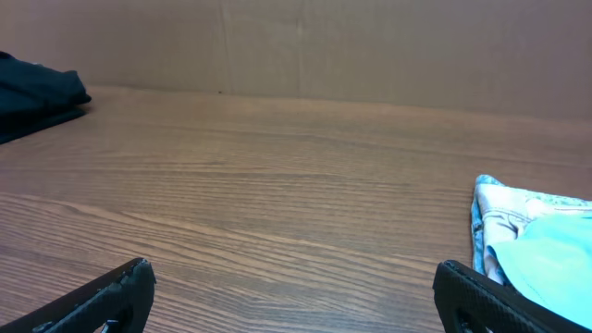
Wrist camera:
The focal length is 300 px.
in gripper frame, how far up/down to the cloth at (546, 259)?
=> 3.8 in down.
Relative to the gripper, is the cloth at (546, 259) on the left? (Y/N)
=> N.
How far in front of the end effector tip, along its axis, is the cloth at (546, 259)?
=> Roughly 4.5 in.
